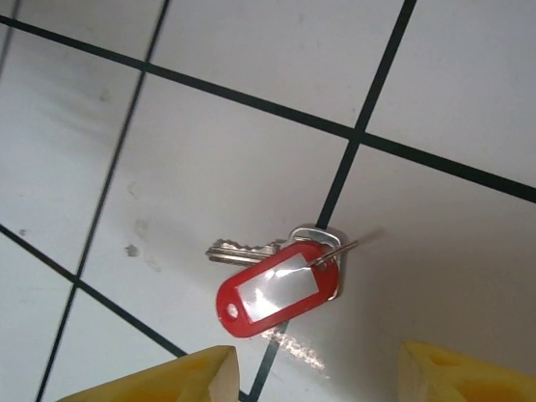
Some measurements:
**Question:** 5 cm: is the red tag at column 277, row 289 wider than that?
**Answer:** no

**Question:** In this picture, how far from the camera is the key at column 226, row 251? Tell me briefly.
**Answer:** About 14.1 cm from the camera.

